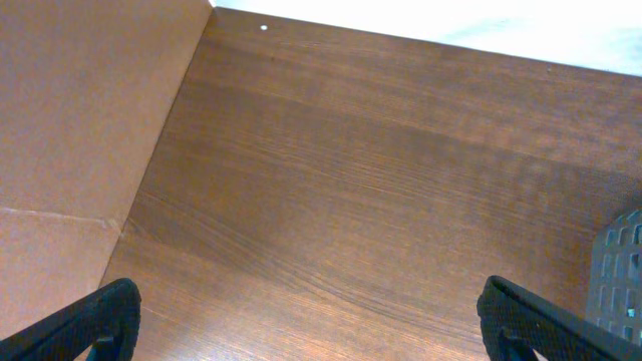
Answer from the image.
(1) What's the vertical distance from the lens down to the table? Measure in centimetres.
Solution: 47.1 centimeters.
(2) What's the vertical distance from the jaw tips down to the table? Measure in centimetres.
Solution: 37.2 centimeters.
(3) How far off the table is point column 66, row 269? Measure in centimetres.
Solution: 7.0 centimeters.
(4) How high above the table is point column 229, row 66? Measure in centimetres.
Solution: 0.0 centimeters.
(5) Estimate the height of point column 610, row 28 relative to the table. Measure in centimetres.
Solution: 7.8 centimeters.
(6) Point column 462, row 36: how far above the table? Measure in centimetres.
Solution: 2.2 centimeters.
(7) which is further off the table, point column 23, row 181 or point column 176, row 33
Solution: Point column 23, row 181.
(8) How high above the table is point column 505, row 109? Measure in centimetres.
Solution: 0.0 centimeters.
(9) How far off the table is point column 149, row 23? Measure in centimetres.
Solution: 10.8 centimeters.
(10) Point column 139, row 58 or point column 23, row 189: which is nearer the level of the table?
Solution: Point column 139, row 58.
